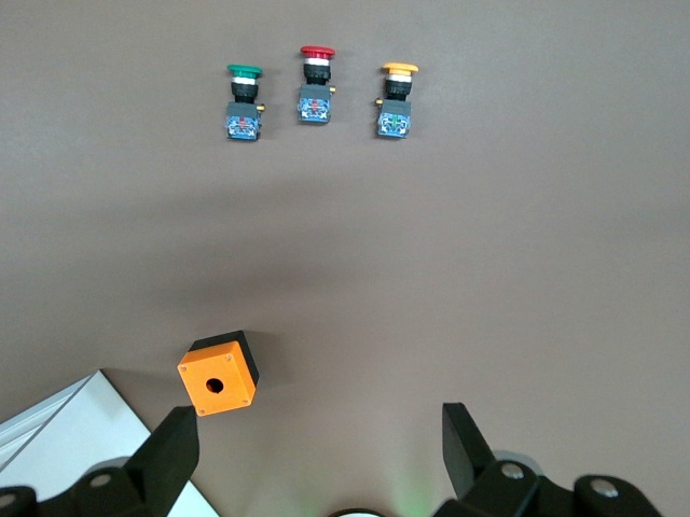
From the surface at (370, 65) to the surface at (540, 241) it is 30.4 centimeters.
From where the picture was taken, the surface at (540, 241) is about 53.4 centimeters away.
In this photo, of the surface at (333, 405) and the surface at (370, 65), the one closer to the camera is the surface at (370, 65).
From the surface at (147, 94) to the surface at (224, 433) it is 46.8 centimeters.
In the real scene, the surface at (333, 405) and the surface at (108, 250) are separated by 36.8 centimeters, point to point.
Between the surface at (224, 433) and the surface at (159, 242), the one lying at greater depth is the surface at (224, 433).
